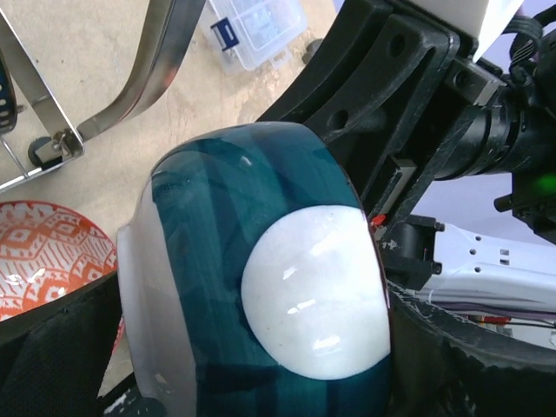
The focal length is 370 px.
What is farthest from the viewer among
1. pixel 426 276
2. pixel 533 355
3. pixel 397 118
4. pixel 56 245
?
pixel 426 276

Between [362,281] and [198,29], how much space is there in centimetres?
36.0

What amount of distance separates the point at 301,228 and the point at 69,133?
167 mm

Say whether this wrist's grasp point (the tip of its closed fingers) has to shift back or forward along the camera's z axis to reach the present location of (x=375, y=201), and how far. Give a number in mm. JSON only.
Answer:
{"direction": "forward", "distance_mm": 22}

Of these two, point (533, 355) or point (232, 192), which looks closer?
point (533, 355)

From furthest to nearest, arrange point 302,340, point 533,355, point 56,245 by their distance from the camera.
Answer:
1. point 56,245
2. point 302,340
3. point 533,355

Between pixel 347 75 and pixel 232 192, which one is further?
pixel 347 75

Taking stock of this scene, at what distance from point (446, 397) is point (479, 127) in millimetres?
140

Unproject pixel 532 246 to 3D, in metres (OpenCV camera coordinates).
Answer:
(0.258, 0.039, 0.388)

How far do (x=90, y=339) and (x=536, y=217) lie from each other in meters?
0.24

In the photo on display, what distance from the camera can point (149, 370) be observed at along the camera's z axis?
104 mm

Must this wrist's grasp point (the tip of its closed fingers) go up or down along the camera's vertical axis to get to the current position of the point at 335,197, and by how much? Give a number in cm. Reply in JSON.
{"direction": "up", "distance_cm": 2.9}

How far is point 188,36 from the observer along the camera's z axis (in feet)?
0.48

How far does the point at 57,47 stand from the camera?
0.27 m

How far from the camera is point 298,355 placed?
8.9 centimetres

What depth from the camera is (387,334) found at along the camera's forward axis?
0.10 metres

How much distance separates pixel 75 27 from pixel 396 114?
26.1 centimetres

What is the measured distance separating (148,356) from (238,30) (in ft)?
1.10

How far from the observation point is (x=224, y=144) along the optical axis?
0.11 m

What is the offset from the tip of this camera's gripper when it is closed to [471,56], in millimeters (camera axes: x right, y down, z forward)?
(89, -86, 0)

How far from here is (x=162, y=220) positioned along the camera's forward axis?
0.10 metres

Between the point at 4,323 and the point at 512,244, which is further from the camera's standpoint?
the point at 512,244

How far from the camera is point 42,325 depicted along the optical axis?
8.9cm

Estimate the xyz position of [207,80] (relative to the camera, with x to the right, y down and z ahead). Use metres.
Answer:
(-0.073, -0.131, 0.381)

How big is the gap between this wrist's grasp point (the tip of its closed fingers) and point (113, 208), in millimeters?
188

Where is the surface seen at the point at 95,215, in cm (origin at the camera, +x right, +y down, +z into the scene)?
(-14.1, 0.5, 28.1)

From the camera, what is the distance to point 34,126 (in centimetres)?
25.1
